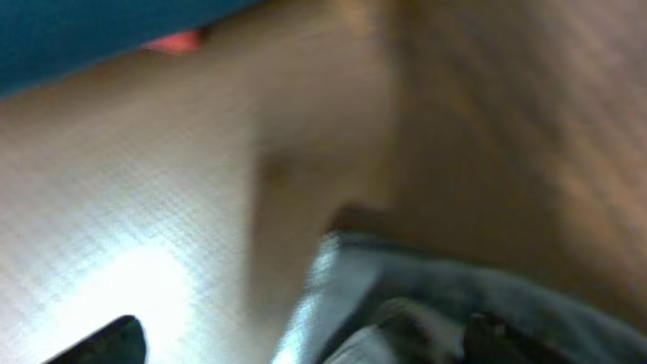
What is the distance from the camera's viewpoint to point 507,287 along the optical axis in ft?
0.572

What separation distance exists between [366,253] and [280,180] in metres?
0.046

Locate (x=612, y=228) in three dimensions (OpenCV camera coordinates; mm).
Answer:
(126, 20, 182)

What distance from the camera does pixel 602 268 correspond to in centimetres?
18.2

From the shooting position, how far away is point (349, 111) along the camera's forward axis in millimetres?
166

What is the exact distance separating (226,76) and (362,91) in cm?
5.4

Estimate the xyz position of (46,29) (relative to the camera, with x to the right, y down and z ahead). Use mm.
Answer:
(-52, -29, 75)

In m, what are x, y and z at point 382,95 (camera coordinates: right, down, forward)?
(0.024, -0.035, 0.168)

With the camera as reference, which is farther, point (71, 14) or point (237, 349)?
point (237, 349)

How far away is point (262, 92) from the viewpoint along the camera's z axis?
162 mm

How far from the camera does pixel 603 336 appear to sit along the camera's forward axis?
7.14 inches

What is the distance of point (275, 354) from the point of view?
0.539ft

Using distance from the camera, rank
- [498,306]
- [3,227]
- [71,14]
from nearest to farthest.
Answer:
[71,14]
[3,227]
[498,306]

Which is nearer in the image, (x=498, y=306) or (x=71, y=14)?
(x=71, y=14)

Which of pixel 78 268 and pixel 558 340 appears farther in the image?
pixel 558 340

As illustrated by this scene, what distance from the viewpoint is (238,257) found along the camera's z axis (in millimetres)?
162

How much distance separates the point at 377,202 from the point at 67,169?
0.401 ft

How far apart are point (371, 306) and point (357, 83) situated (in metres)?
0.090

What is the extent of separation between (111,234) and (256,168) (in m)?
0.062

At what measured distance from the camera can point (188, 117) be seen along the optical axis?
6.22 inches

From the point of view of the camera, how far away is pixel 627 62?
0.181m

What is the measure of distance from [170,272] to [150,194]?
32 millimetres

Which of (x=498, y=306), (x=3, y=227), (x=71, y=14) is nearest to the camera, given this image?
(x=71, y=14)
